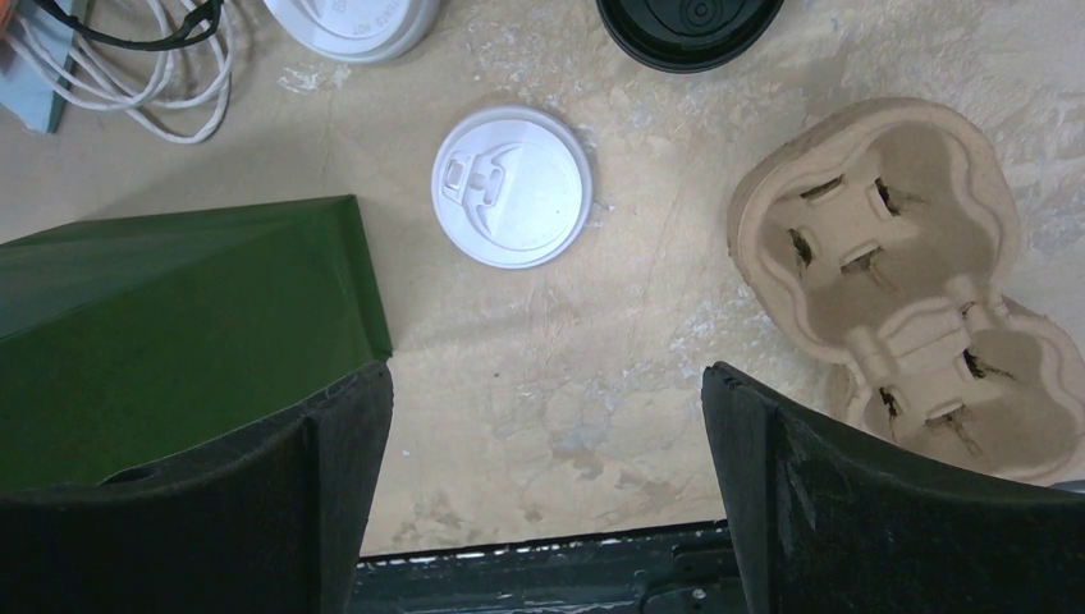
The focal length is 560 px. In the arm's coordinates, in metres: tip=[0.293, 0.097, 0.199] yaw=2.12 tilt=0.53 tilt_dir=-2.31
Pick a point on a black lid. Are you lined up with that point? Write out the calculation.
Black lid: at (683, 35)
Spot straight below the gripper: (602, 219)
Error right in the picture ≈ 0.037 m
Error up in the picture ≈ 0.092 m
Picture right, in the arm's axes = (cos(yaw), sin(yaw)) = (cos(2.12), sin(2.12)) = (-0.522, 0.853)
Picture up, in the arm's axes = (-sin(yaw), cos(yaw)) = (-0.853, -0.522)
Move = error right * picture right + error up * picture up = 0.037 * (-0.522, 0.853) + 0.092 * (-0.853, -0.522) = (-0.098, -0.016) m
Target = tip + move = (0.293, 0.097) + (-0.098, -0.016) = (0.195, 0.081) m
Length of the move = sqrt((-0.098)^2 + (-0.016)^2) = 0.099 m
Lined up (within 0.02 m)? 0.099 >= 0.02, so no
